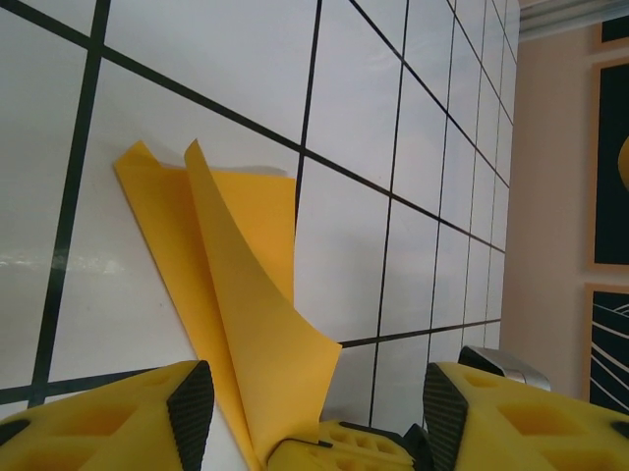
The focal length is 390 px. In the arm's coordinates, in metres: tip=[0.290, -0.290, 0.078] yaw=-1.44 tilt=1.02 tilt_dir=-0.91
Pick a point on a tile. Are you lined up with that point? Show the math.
Tile: at (40, 87)
Going straight down, the gripper lands at: (156, 334)
Gap right in the picture ≈ -0.035 m
Gap up in the picture ≈ 0.074 m
Picture right, in the arm's axes = (cos(yaw), sin(yaw)) = (cos(-1.44), sin(-1.44)) = (0.130, -0.991)
Picture up, in the arm's axes = (-sin(yaw), cos(yaw)) = (0.991, 0.130)
Move = gap right × picture right + gap up × picture up = -0.035 × (0.130, -0.991) + 0.074 × (0.991, 0.130) = (0.069, 0.044) m
Goal = tip + move = (0.290, -0.290) + (0.069, 0.044) = (0.359, -0.246) m
Distance to move = √(0.069² + 0.044²) = 0.082 m
Lined up (within 0.02 m)? 0.082 ≥ 0.02, so no
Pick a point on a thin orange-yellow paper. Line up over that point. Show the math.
Thin orange-yellow paper: at (217, 228)
Going straight down, the gripper lands at: (156, 334)
Gap right in the picture ≈ 0.010 m
Gap up in the picture ≈ 0.036 m
Picture right, in the arm's axes = (cos(yaw), sin(yaw)) = (cos(-1.44), sin(-1.44)) = (0.130, -0.991)
Picture up, in the arm's axes = (-sin(yaw), cos(yaw)) = (0.991, 0.130)
Move = gap right × picture right + gap up × picture up = 0.010 × (0.130, -0.991) + 0.036 × (0.991, 0.130) = (0.037, -0.005) m
Goal = tip + move = (0.290, -0.290) + (0.037, -0.005) = (0.327, -0.295) m
Distance to move = √(0.037² + (-0.005)²) = 0.037 m
Already lined up (within 0.02 m)? 0.037 ≥ 0.02, so no
